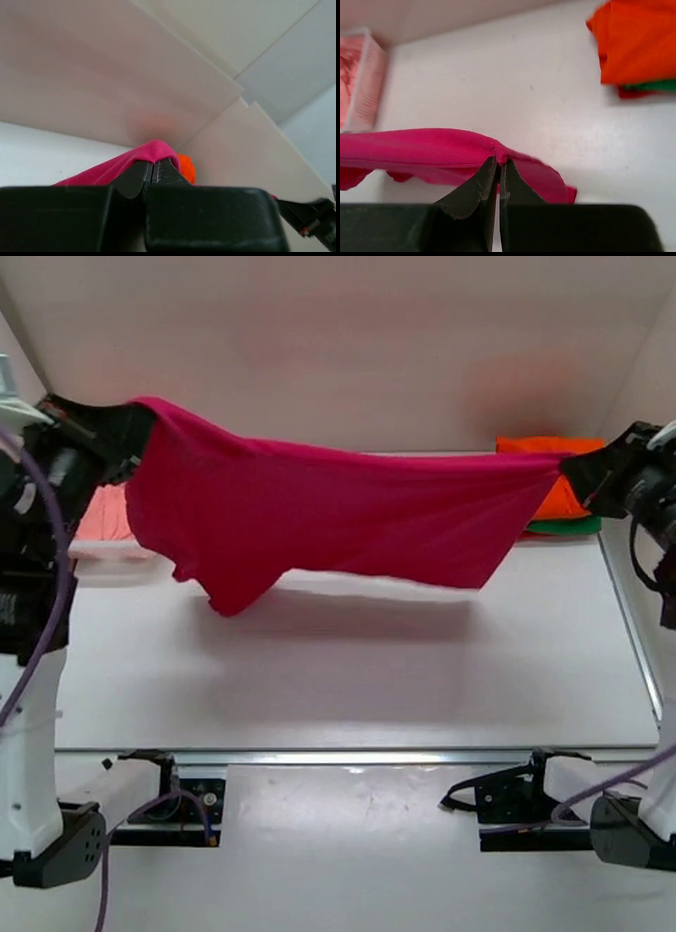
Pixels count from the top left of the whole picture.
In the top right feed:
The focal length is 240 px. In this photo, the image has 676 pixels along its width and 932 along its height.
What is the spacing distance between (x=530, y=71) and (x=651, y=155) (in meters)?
0.32

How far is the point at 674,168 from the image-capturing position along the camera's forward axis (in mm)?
407

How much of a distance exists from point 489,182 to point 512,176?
12 mm

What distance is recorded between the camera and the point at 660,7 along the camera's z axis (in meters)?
0.39

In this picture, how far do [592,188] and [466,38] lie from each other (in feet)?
1.76

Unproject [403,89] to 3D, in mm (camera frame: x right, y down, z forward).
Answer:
(-333, -116, 771)

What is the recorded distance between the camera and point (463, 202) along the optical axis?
0.256 ft

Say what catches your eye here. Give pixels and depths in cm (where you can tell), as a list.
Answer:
- folded orange t-shirt [657, 35]: 38.4 cm
- hem [406, 145]
- white tub [368, 77]: 75.2 cm

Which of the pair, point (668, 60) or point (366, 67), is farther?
point (366, 67)

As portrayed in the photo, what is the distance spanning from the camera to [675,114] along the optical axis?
430 millimetres

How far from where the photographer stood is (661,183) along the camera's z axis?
16.08 inches

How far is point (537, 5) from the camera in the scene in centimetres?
61.3

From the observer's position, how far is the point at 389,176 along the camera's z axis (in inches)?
27.19

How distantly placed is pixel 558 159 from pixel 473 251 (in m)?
0.45

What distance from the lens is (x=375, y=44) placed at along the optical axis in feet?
2.58

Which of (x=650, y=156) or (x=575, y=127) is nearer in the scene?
(x=650, y=156)

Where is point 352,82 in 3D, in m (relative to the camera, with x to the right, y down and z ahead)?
(-0.545, -0.153, 0.844)

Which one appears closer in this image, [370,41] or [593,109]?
[593,109]
